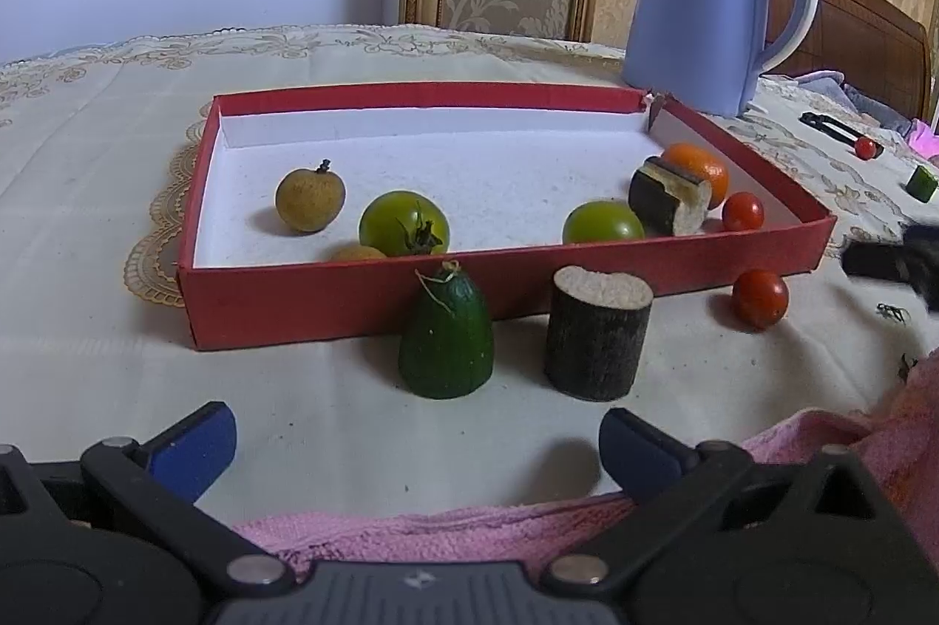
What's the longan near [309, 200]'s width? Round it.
3 cm.

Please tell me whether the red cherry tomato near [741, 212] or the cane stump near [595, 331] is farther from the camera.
The red cherry tomato.

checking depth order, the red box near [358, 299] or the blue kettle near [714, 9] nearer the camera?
The red box.

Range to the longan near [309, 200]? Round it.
23 cm.

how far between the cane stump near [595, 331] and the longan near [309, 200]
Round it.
13 cm.

